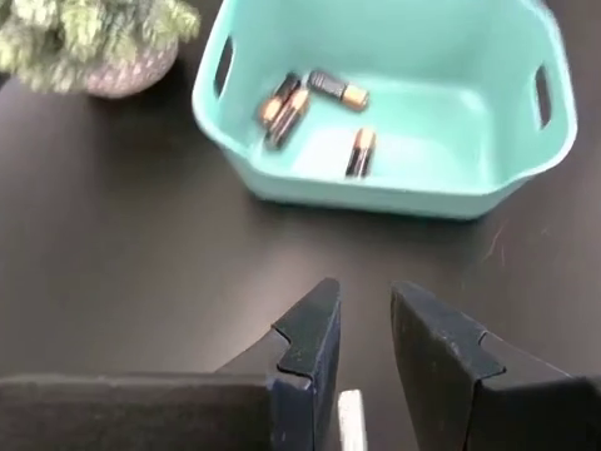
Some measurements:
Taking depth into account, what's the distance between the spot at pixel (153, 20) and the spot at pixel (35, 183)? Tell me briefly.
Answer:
About 141 mm apart.
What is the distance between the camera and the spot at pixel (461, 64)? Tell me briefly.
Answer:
Roughly 282 mm.
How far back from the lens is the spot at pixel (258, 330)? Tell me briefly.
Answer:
Looks like 243 mm.
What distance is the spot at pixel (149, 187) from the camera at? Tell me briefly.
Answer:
Roughly 291 mm.
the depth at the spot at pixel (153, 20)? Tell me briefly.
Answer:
Roughly 255 mm.
